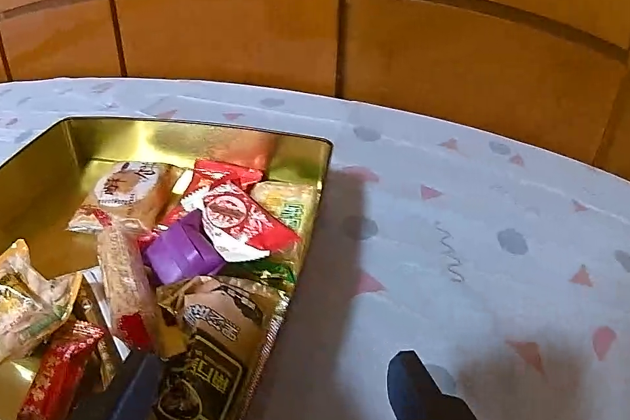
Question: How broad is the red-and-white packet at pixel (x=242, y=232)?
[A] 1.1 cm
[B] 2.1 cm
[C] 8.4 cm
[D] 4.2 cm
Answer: D

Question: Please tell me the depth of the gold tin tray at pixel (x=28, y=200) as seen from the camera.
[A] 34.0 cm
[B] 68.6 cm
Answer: A

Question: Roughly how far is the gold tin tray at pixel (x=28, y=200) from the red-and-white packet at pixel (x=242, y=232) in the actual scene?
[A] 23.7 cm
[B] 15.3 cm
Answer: A

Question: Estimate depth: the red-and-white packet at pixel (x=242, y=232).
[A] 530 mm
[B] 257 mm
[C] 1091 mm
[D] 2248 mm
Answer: B

